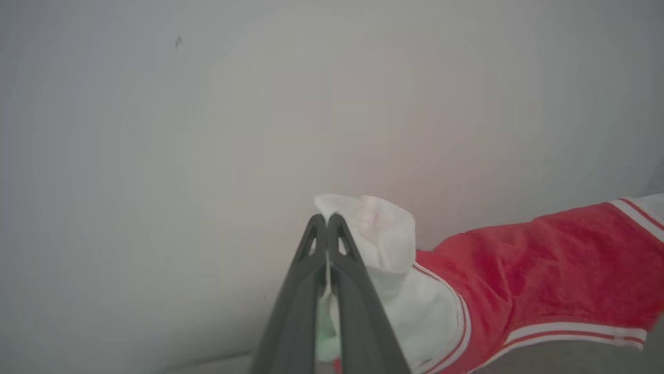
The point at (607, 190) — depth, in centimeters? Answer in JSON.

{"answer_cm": 40.0}

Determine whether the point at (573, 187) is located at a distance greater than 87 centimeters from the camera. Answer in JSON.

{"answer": false}

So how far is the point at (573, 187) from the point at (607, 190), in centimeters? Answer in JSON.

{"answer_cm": 6.8}

